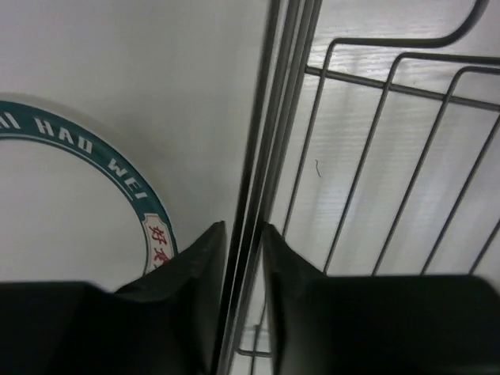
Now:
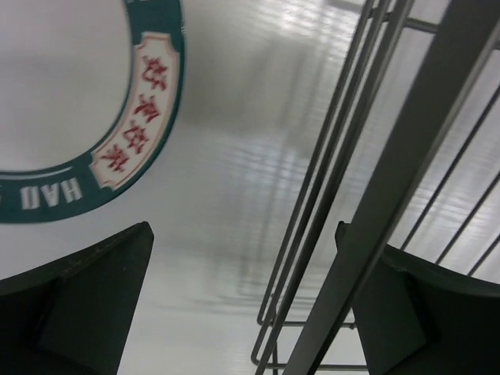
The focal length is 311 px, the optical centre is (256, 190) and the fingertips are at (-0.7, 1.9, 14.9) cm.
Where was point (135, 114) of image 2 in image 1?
[155, 260]
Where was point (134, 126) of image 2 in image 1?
[156, 267]
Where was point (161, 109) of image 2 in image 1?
[168, 256]
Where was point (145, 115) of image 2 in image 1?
[161, 260]
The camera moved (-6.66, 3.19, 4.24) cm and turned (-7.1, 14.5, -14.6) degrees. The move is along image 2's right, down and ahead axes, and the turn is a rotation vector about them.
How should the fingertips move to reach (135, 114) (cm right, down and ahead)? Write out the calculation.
In image 1: (155, 260)
Lens distortion: small
Without the rotation = (155, 260) rotated by (7.1, -14.5, 14.6) degrees = (49, 186)
Parallax in x = 49 - 135 = -86 px
Pixels from centre = 49 - 256 = -207 px
Depth = (focal length * move right - pixels from centre * move ahead) / parallax = (311 * (-6.66) - (-207) * 4.24) / (-86) = (-2071.26 - (-877.68)) / (-86) = -1193.58 / (-86) = 13.9 cm
Right of the camera = (x - centre x) * depth / focal length = (135 - 256) * 13.9 / 311 = -5.4 cm
Down from the camera = (y - centre y) * depth / focal length = (114 - 190) * 13.9 / 311 = -3.4 cm
From the fingertips = (right, down, depth) - fingertips = (-5.4, -3.4, 13.9) - (-0.7, 1.9, 14.9) = (-4.7, -5.3, -1.0) cm
Between the fingers? no
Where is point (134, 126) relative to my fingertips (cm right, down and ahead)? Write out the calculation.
In image 1: (156, 267)
Lens distortion: small
Without the rotation = (156, 267) rotated by (7.1, -14.5, 14.6) degrees = (49, 193)
Parallax in x = 49 - 134 = -85 px
Pixels from centre = 49 - 256 = -207 px
Depth = (focal length * move right - pixels from centre * move ahead) / parallax = (311 * (-6.66) - (-207) * 4.24) / (-85) = (-2071.26 - (-877.68)) / (-85) = -1193.58 / (-85) = 14.0 cm
Right of the camera = (x - centre x) * depth / focal length = (134 - 256) * 14.0 / 311 = -5.5 cm
Down from the camera = (y - centre y) * depth / focal length = (126 - 190) * 14.0 / 311 = -2.9 cm
From the fingertips = (right, down, depth) - fingertips = (-5.5, -2.9, 14.0) - (-0.7, 1.9, 14.9) = (-4.8, -4.8, -0.9) cm
Between the fingers? no
